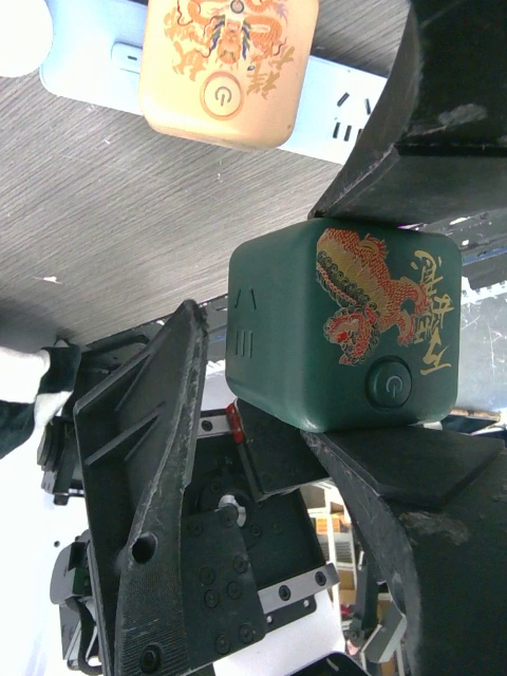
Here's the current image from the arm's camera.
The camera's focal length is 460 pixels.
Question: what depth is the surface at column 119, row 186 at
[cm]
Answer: 30.2 cm, roughly.

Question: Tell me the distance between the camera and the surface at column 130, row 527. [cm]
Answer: 16.8 cm or so.

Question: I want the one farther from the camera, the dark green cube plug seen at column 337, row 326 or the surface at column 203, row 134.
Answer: The farther one is the surface at column 203, row 134.

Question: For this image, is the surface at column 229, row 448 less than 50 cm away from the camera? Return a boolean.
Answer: True

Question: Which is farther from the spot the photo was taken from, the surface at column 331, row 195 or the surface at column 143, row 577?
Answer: That's the surface at column 143, row 577.

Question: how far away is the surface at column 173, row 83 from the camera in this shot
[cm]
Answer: Approximately 14.9 cm.

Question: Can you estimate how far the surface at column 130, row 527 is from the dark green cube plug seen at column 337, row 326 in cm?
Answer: 11.0 cm or so.

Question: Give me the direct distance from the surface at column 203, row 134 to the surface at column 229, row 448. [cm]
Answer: Just about 14.5 cm.

